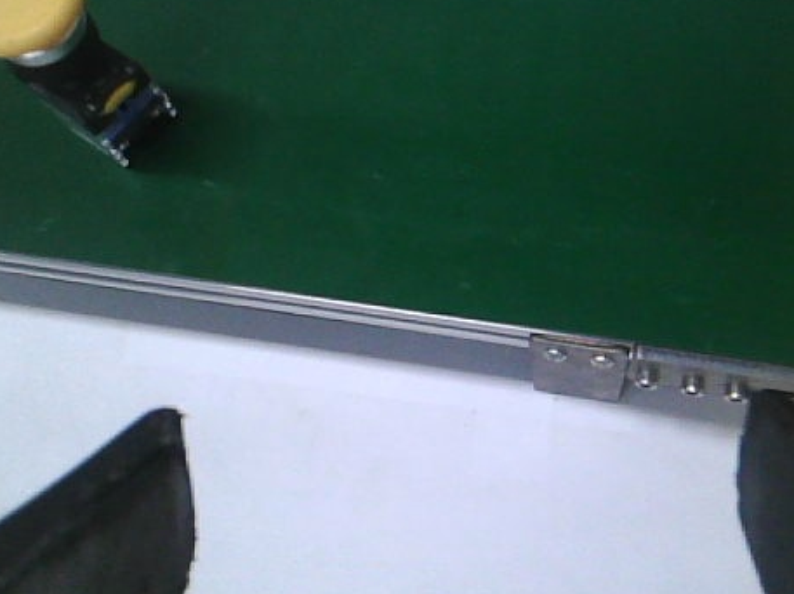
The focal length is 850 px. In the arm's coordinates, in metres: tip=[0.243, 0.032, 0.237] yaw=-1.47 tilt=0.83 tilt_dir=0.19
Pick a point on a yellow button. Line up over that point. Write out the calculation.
Yellow button: pixel (21, 4)
Where the gripper would land: (536, 590)
Error right in the image: about -0.139 m
Error up in the image: about 0.154 m
Image right, in the arm's axes = (cos(yaw), sin(yaw)) = (cos(-1.47), sin(-1.47)) = (0.101, -0.995)
Image up, in the arm's axes = (-sin(yaw), cos(yaw)) = (0.995, 0.101)
Move = error right * image right + error up * image up = -0.139 * (0.101, -0.995) + 0.154 * (0.995, 0.101) = (0.139, 0.154) m
Goal = tip + move = (0.243, 0.032) + (0.139, 0.154) = (0.382, 0.186) m
Length of the move = sqrt(0.139^2 + 0.154^2) = 0.207 m
Lined up before moving (within 0.02 m)? 0.207 >= 0.02, so no
